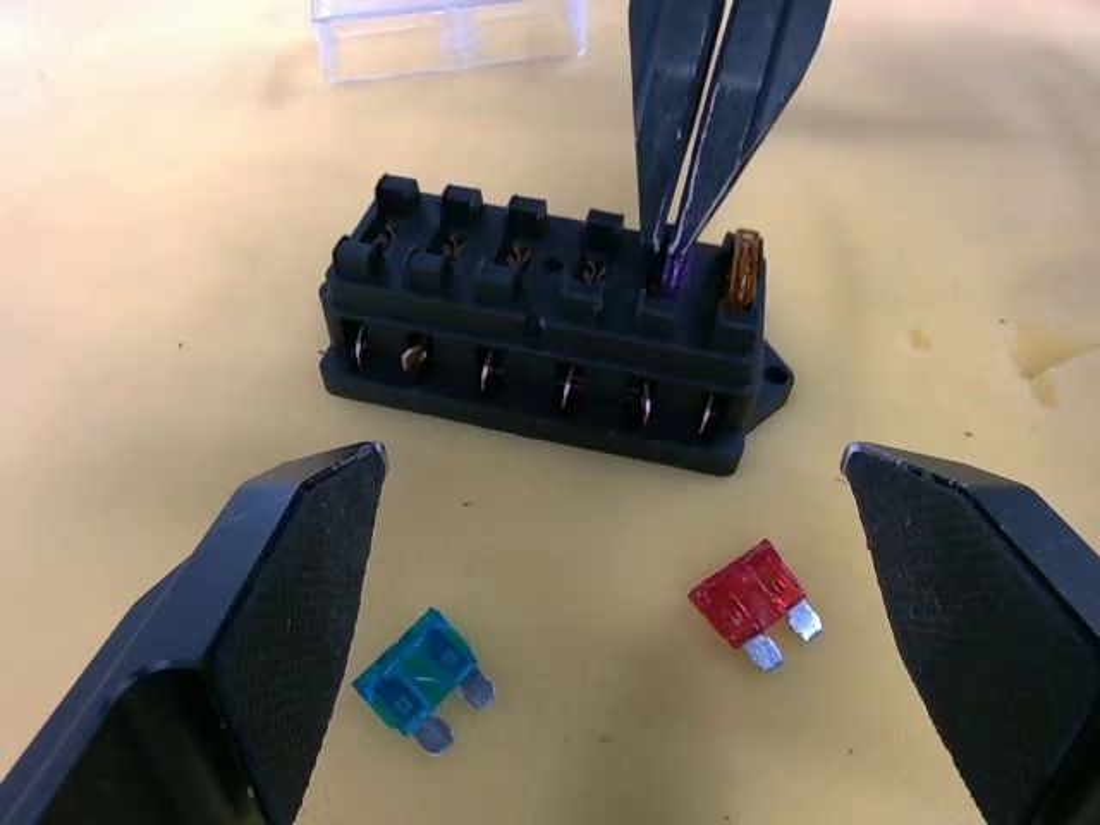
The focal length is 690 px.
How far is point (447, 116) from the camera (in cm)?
22.9
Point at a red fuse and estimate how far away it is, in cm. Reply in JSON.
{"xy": [753, 592], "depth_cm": 12.6}
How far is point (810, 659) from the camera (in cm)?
12.1
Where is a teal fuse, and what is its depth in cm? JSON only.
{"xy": [430, 662], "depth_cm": 12.1}
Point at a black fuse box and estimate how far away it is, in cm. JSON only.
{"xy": [513, 318], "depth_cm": 13.9}
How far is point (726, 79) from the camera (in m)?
0.120
